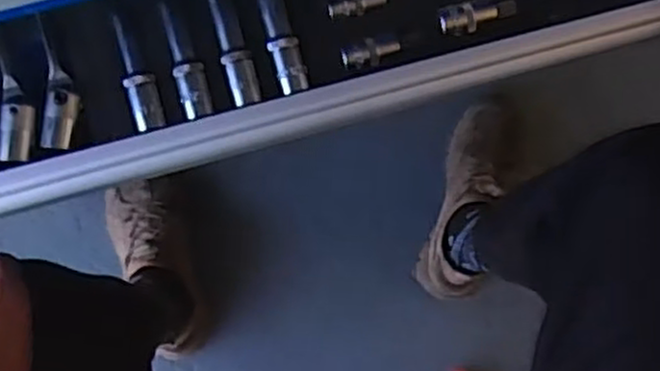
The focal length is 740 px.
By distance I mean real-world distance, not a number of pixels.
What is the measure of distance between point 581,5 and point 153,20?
0.284 m

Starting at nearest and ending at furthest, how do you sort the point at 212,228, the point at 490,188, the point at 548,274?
the point at 548,274
the point at 490,188
the point at 212,228

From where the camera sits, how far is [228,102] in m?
0.486

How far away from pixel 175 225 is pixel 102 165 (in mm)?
540

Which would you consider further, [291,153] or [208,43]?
[291,153]

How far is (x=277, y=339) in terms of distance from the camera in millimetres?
1050

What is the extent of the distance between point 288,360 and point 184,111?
64.1 cm

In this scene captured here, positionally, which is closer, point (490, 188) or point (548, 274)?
point (548, 274)

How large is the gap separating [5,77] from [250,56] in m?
0.156

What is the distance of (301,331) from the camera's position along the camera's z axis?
1057 mm

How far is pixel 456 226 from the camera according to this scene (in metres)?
0.956

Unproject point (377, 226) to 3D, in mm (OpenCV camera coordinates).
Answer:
(68, 59, 1065)

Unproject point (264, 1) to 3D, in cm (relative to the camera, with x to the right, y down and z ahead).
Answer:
(-4.3, -11.9, 48.6)

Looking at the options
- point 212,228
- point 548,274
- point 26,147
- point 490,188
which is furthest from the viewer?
point 212,228

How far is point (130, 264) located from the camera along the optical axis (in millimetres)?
944

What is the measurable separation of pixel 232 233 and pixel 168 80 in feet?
1.851

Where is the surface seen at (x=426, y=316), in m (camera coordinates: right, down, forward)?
(0.138, 0.188, 1.056)

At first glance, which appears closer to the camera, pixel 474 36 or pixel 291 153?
pixel 474 36

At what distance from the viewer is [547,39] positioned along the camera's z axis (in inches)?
19.31

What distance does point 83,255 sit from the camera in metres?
1.035

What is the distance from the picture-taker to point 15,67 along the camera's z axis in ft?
1.578

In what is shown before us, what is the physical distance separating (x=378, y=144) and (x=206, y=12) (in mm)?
589

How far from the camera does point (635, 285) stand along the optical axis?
0.495 meters
